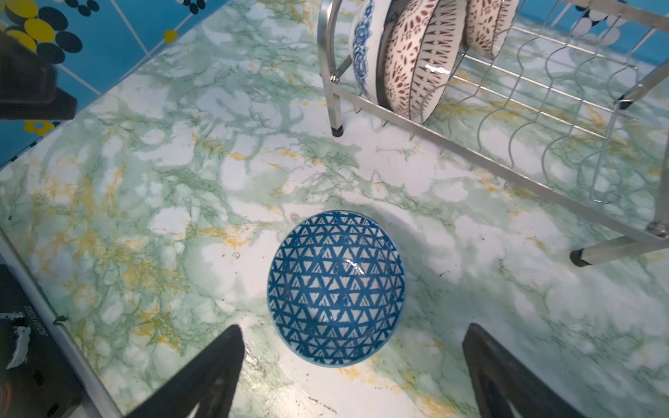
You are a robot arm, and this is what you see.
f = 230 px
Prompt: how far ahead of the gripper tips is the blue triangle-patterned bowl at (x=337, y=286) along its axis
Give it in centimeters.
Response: Approximately 11.3 centimeters.

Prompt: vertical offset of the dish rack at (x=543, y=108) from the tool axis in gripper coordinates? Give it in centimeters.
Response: 5.5 centimeters up.

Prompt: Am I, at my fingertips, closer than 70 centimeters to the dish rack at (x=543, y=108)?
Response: Yes.

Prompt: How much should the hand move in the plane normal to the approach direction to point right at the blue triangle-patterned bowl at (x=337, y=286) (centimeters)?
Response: 1.2 centimeters left, then 8.5 centimeters down.

